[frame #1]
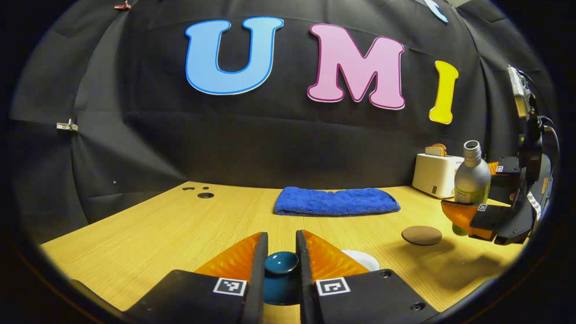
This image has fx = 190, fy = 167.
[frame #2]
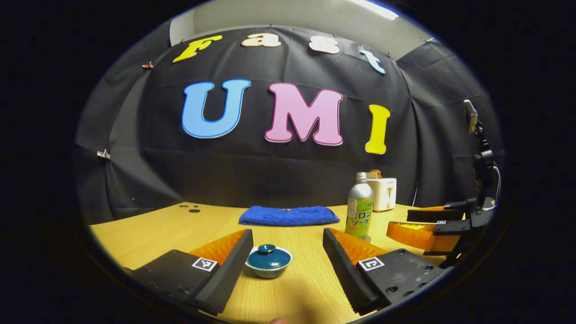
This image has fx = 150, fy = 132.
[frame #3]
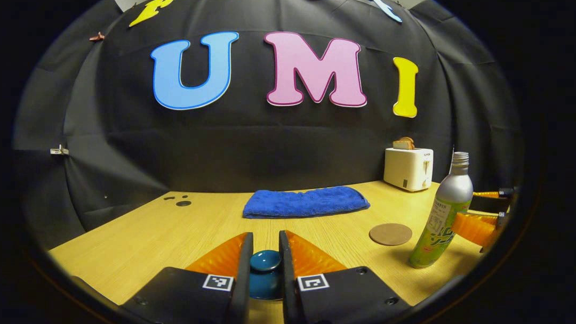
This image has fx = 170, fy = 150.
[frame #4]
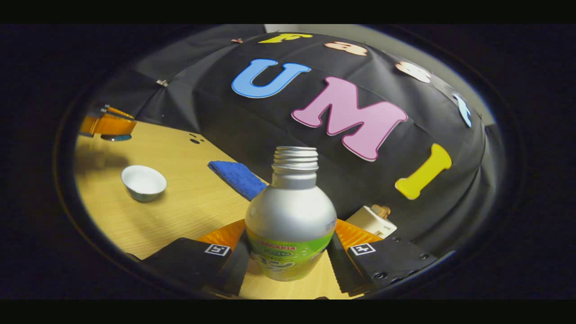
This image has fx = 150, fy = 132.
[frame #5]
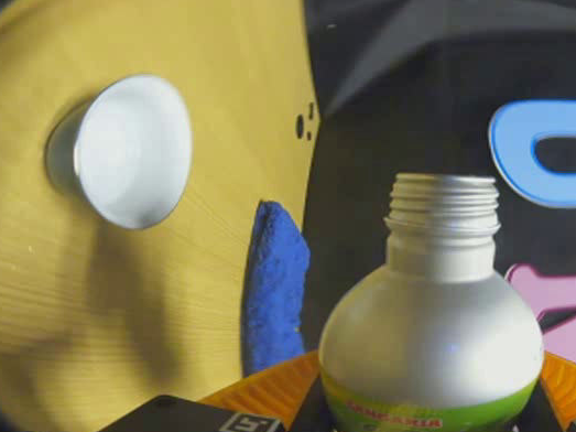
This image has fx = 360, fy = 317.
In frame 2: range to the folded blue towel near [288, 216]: 495 millimeters
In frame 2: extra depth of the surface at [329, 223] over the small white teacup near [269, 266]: 304 millimeters
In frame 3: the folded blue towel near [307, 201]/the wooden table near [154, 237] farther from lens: the folded blue towel
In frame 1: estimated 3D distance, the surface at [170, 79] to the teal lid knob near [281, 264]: 670 millimeters
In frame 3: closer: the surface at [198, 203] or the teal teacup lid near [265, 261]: the teal teacup lid near [265, 261]
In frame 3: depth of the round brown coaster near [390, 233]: 284 millimeters
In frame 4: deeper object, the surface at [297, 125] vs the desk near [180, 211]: the surface at [297, 125]
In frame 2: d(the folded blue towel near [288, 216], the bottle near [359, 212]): 280 millimeters
